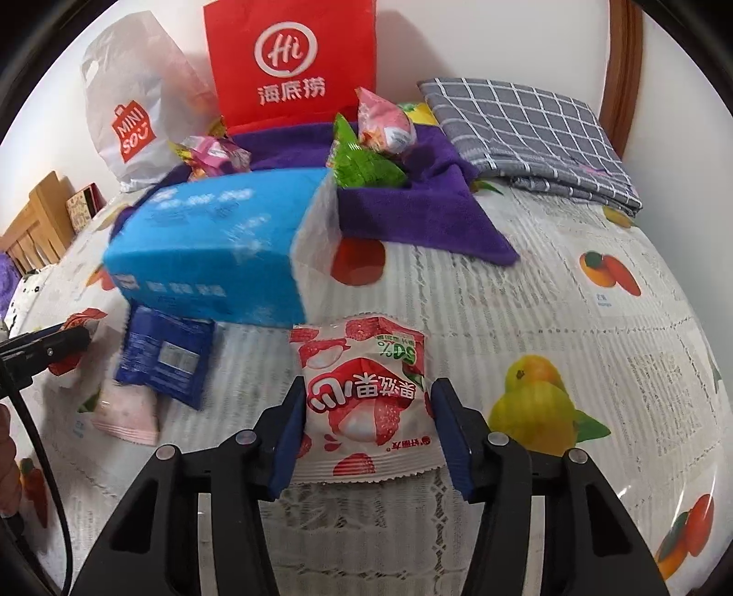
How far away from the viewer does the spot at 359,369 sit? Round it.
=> 4 inches
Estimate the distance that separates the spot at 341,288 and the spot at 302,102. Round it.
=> 12 inches
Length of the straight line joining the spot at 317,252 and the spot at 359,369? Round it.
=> 3 inches
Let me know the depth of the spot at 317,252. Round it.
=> 6 inches
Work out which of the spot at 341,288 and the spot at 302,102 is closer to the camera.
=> The spot at 341,288
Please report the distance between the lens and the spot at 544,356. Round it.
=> 5 inches
